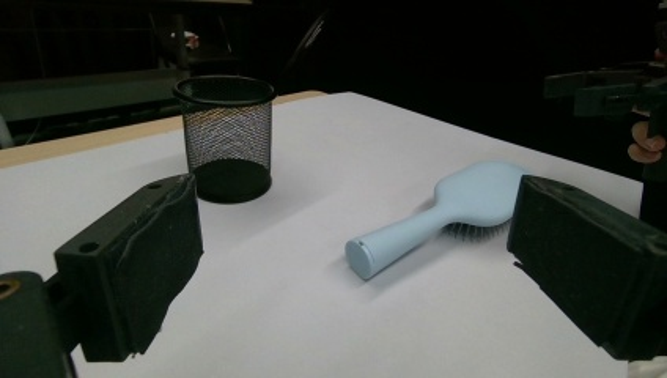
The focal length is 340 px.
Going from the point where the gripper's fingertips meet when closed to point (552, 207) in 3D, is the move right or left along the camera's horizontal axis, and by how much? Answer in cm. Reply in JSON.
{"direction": "right", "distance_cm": 4.3}

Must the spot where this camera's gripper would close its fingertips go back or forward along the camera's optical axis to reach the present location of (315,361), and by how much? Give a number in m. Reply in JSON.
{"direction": "forward", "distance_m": 0.087}

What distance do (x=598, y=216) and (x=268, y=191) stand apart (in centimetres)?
30.7

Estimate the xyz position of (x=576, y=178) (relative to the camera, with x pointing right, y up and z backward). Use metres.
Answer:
(0.338, 0.014, -0.471)

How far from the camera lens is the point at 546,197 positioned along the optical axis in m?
0.083

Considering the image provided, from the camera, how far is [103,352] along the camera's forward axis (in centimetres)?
6.4

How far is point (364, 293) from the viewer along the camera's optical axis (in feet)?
0.816

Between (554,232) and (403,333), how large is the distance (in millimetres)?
167

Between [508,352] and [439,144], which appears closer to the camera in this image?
[508,352]

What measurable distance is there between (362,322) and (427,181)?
22.3 centimetres

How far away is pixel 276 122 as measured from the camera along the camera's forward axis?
519mm

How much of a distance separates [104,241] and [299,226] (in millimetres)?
249

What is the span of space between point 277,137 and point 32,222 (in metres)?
0.275

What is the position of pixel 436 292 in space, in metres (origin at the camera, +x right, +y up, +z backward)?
(0.078, -0.078, -0.257)

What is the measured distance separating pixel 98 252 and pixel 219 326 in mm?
174

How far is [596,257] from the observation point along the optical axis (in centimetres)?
6.9

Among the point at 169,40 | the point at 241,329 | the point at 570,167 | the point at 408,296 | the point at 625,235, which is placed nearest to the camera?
the point at 625,235

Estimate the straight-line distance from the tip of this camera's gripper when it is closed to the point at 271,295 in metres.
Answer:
0.151

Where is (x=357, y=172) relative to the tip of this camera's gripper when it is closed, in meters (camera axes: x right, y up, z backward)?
(0.020, 0.027, -0.295)

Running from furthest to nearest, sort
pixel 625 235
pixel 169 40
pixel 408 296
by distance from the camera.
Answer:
pixel 169 40
pixel 408 296
pixel 625 235

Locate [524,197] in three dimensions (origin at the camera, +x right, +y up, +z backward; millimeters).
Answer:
(50, -2, -89)

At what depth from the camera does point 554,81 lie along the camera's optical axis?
1.112 feet

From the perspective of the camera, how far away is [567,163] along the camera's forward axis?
20.36 inches

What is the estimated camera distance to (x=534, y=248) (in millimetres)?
86

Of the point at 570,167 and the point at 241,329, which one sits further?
the point at 570,167

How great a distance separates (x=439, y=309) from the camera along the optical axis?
9.60 inches

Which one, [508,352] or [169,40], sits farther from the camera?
[169,40]
